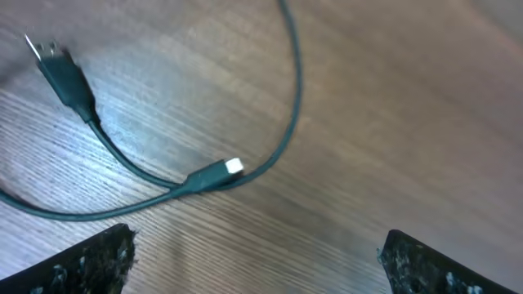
> Tell me how the hand must move, in its own frame, to be at the plug at (62, 73). Answer in m.
0.108 m left, 0.046 m up and 0.075 m forward
